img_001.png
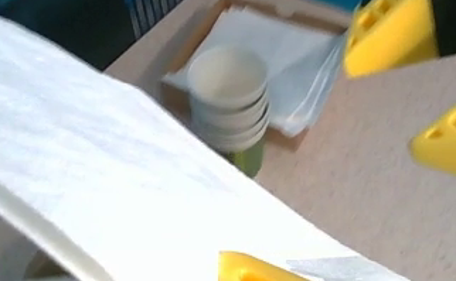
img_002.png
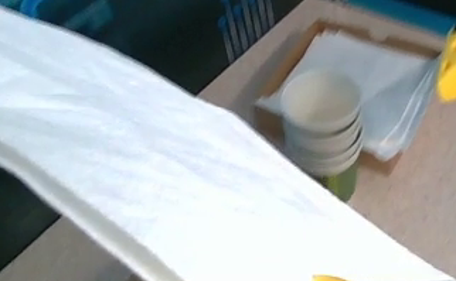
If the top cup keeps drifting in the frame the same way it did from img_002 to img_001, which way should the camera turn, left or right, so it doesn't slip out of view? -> left
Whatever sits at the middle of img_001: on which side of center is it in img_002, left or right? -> right
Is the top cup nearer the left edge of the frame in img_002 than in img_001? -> no
